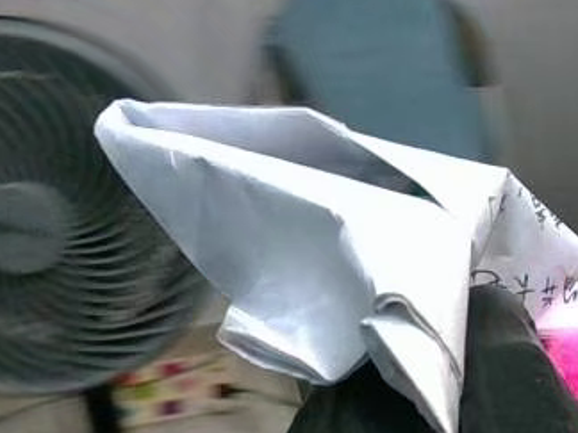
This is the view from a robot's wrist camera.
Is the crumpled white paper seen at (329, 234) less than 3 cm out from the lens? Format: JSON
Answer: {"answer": false}
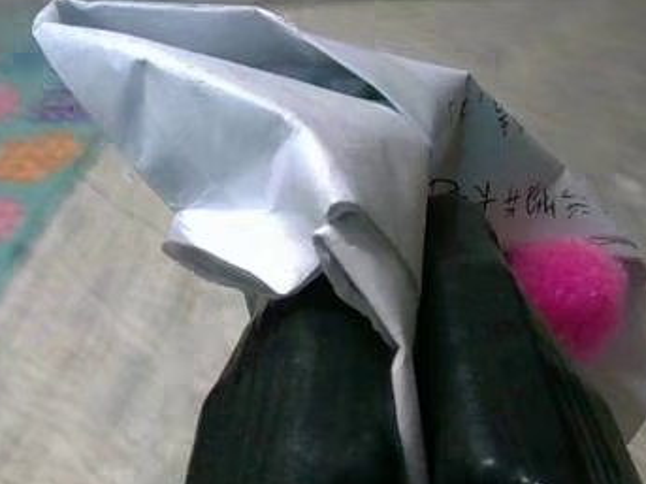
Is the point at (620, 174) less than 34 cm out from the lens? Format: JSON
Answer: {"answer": false}
